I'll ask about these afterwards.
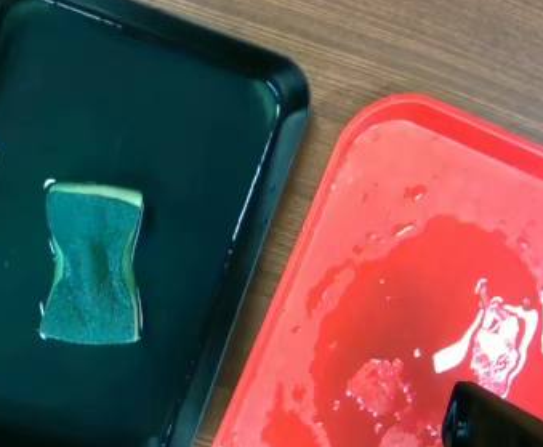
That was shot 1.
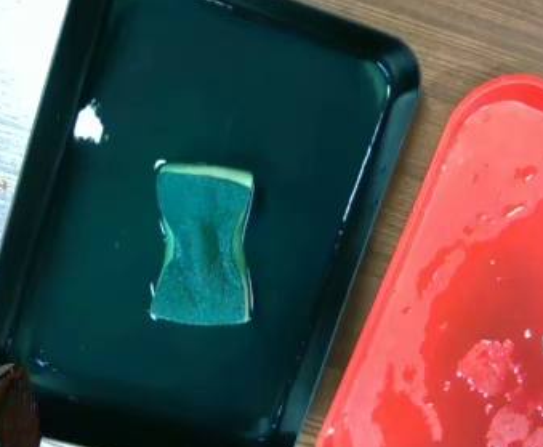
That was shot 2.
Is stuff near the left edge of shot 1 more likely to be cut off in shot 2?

no

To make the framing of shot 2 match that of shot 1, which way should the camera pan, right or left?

right

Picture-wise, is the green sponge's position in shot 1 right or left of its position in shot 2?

left

